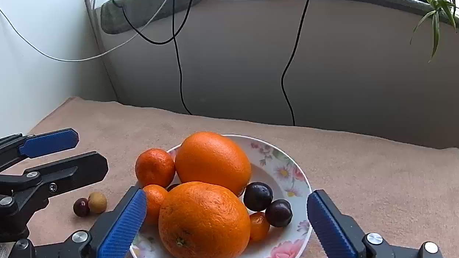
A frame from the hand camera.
[request] What's the minimum gripper opening that fits around the dark wrinkled fruit at (257,193)?
(a) 2.5 cm
(b) 4.7 cm
(c) 1.4 cm
[reply] (a)
[request] Tell me how far into the scene the small brown round fruit at (98,202) sits, measured from the camera.
(a) 39.4 cm
(b) 22.3 cm
[reply] (b)
[request] Measure how far the small brown round fruit at (98,202) and the dark wrinkled fruit at (257,193) are from each other.
(a) 8.9 cm
(b) 17.9 cm
(c) 36.3 cm
[reply] (b)
